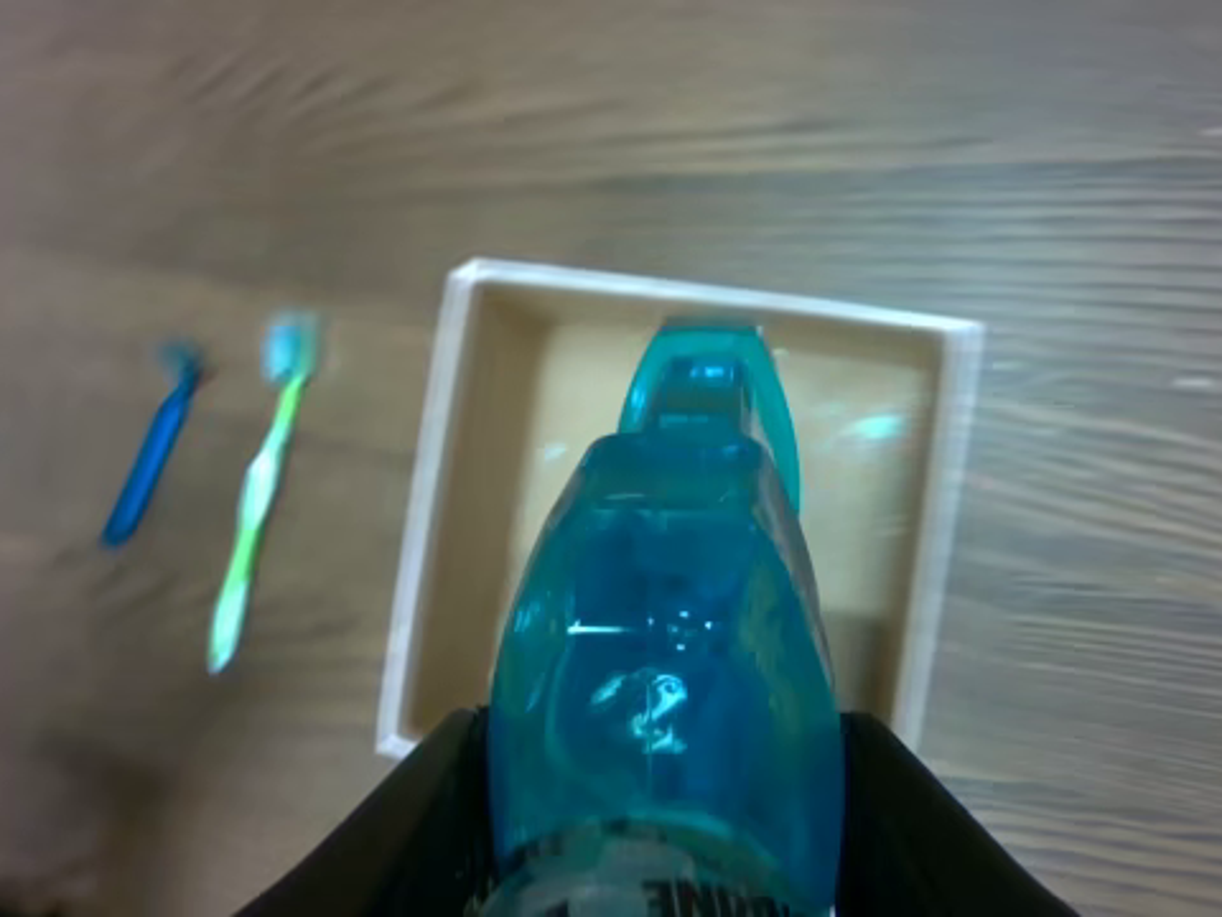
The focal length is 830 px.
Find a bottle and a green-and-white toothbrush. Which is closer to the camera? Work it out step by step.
Bottle: at (663, 739), depth: about 7.7 cm
Green-and-white toothbrush: at (291, 345), depth: about 44.0 cm
Compare the depths: 7.7 < 44.0
Closer to the camera: bottle
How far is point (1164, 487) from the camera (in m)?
0.356
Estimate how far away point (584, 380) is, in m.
0.406
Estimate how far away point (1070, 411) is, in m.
0.365
